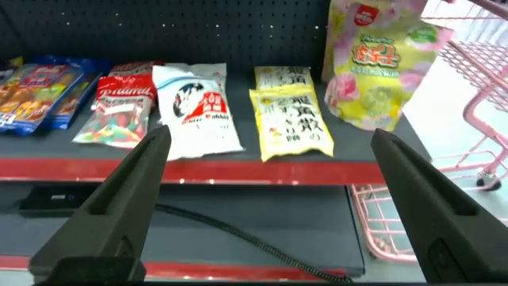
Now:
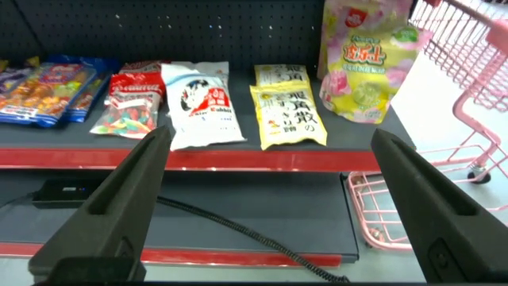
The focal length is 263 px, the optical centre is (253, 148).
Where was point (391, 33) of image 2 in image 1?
[406, 33]
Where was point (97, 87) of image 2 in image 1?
[83, 91]
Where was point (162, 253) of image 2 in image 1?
[155, 266]
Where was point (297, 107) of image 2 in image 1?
[300, 113]
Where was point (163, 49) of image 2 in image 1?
[156, 49]
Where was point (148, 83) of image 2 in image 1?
[139, 87]
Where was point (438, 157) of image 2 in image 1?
[446, 163]
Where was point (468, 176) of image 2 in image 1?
[477, 184]
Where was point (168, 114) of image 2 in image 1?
[160, 121]
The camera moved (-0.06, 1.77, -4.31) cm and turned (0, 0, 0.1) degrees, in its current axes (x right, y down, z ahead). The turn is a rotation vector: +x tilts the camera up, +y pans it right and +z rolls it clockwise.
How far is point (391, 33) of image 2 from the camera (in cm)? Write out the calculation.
Match in image 1: (406, 33)
Lens distortion: small
Without the rotation = (406, 33) rotated by (0, 0, -0.1) degrees = (406, 33)
Disparity in x = 406 - 391 = 15 px
Pixels from centre = 406 - 253 = 153 px
Depth = (focal length * move right - pixels from centre * move ahead) / disparity = (263 * (-0.06) - 153 * (-4.31)) / 15 = (-15.78 - (-659.43)) / 15 = 643.65 / 15 = 42.9 cm
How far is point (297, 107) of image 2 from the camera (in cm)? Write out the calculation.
Match in image 1: (300, 113)
Lens distortion: small
Without the rotation = (300, 113) rotated by (0, 0, -0.1) degrees = (300, 113)
Disparity in y = 113 - 107 = 6 px, too small to triangulate
Depth by eye ≈ 51.2 cm
